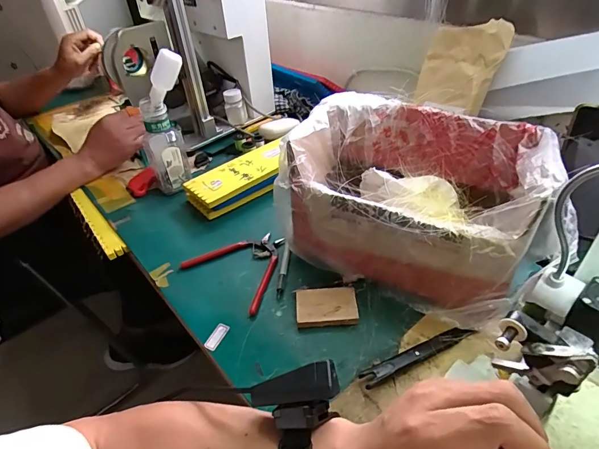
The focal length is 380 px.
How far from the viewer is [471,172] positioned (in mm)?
479

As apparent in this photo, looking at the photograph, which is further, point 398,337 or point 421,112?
point 421,112

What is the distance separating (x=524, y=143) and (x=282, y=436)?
40.7 centimetres

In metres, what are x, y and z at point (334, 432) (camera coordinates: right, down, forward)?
(0.029, 0.169, 0.308)

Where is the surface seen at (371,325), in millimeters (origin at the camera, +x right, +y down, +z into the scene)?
(84, 117, 442)

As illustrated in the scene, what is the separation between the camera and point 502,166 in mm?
457

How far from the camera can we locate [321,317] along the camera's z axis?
44.1 cm

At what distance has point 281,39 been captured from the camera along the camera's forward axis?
3.245 ft

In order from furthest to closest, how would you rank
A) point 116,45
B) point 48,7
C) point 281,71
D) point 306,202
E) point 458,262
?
point 48,7 → point 281,71 → point 116,45 → point 306,202 → point 458,262

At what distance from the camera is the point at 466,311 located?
40.1cm

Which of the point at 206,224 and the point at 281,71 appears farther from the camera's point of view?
the point at 281,71

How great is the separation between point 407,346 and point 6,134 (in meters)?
0.789

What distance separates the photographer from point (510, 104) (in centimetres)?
59.7

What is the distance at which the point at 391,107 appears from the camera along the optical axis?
509 millimetres

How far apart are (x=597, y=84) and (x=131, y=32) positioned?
79.4 cm

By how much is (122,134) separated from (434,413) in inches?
25.56

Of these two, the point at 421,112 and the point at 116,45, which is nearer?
the point at 421,112

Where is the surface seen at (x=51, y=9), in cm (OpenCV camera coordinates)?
(-70.9, -61.3, 108.4)

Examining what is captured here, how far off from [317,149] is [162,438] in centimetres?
35.3

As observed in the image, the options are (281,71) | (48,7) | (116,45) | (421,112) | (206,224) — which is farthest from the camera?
(48,7)

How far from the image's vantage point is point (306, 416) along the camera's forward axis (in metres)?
0.297

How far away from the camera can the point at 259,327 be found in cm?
44.9

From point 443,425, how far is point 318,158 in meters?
0.341
